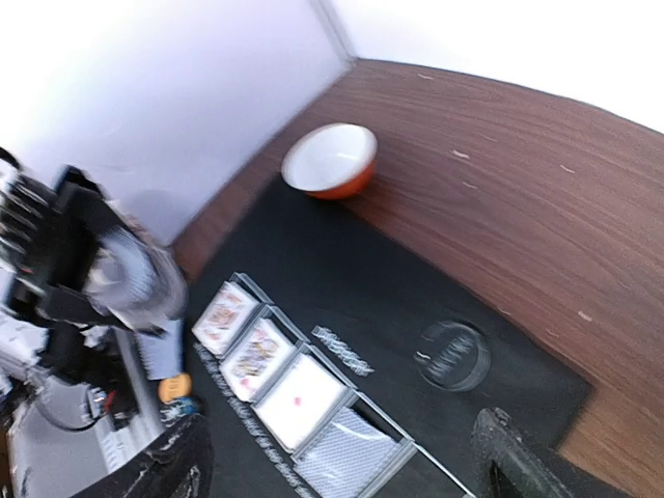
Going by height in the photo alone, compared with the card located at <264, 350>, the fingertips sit lower.
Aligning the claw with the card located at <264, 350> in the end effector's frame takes 0.08 metres to the left and 0.17 metres down.
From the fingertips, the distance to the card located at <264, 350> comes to 0.31 metres.
